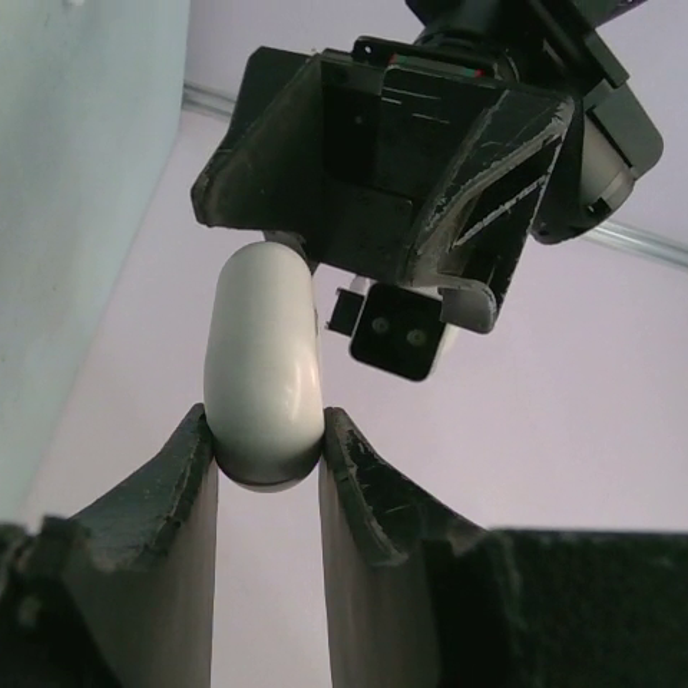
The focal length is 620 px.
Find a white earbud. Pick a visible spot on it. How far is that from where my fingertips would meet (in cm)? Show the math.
Where the fingertips would meet: at (267, 419), depth ≈ 14.9 cm
White earbud: at (263, 347), depth ≈ 12.1 cm
Ahead = object depth - fingertip depth = 12.1 - 14.9 = -2.8 cm
Right of the fingertips ≈ -0.1 cm
Down from the fingertips ≈ -1.7 cm
Straight-line distance = √(ahead² + right² + down²) = √((-2.8)² + (-0.1)² + (-1.7)²) = 3.3 cm
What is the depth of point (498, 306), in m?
0.240
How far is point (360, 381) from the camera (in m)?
0.801
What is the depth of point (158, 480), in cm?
9.7
